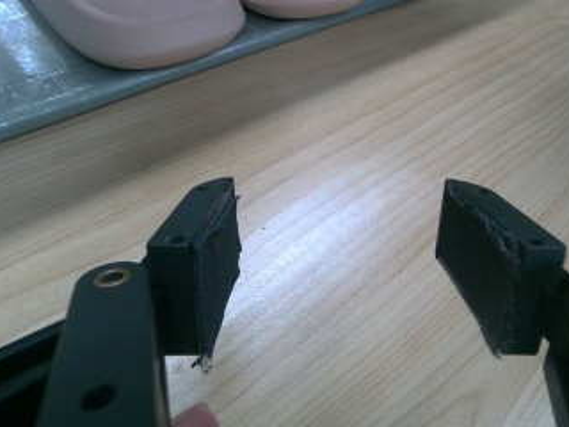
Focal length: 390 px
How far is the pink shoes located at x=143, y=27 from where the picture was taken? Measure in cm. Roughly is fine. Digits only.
17
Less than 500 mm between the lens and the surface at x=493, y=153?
yes
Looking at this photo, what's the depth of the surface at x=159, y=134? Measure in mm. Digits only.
187
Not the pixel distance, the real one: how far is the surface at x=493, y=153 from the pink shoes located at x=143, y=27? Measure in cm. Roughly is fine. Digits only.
19
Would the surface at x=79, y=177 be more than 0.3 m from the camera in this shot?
no
